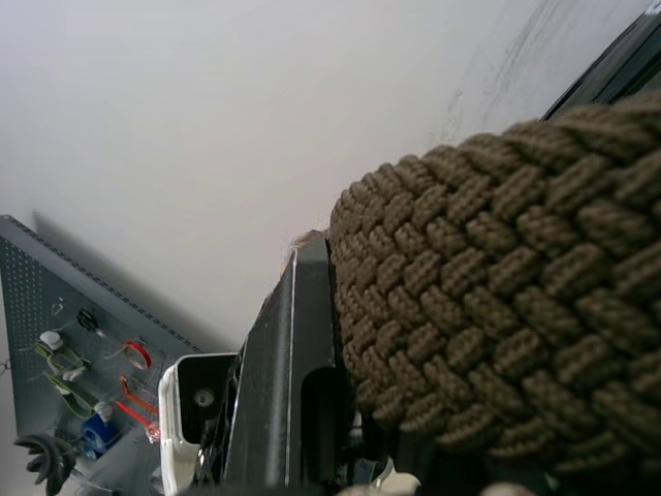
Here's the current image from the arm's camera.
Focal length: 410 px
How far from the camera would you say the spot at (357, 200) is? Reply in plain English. The spot at (357, 200) sits 0.072 m from the camera.
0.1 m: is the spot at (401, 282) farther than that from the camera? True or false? false
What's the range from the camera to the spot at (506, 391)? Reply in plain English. From the viewpoint of this photo, the spot at (506, 391) is 0.061 m away.
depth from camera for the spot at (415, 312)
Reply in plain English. In this image, the depth of the spot at (415, 312) is roughly 0.062 m.
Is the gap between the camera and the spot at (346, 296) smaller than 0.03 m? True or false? false
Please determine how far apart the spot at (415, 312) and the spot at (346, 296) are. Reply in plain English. The real-world distance between the spot at (415, 312) and the spot at (346, 296) is approximately 0.012 m.
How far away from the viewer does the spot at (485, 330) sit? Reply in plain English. From the lens, the spot at (485, 330) is about 0.063 m away.
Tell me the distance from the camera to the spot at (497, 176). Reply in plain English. The spot at (497, 176) lies at roughly 0.064 m from the camera.
